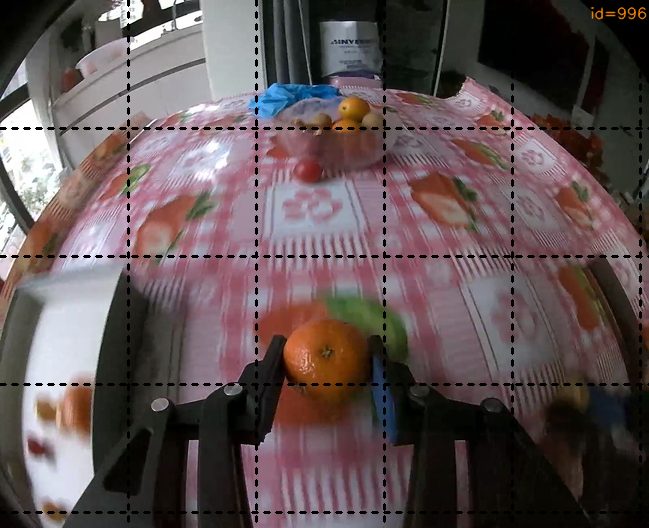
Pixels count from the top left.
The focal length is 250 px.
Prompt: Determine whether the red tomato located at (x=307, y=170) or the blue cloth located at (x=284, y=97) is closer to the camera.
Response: the red tomato

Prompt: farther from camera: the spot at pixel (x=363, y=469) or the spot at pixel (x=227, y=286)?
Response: the spot at pixel (x=227, y=286)

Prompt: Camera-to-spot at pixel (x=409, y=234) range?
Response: approx. 17.9 cm

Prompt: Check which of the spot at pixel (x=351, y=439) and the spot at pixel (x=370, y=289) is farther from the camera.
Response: the spot at pixel (x=370, y=289)

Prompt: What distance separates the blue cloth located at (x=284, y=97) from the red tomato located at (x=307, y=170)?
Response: approx. 24.3 cm

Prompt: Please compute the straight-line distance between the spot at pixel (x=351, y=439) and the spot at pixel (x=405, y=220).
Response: approx. 15.7 cm

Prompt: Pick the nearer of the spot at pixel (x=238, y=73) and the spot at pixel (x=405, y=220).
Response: the spot at pixel (x=405, y=220)

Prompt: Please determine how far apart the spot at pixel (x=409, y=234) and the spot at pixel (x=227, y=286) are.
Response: approx. 13.4 cm

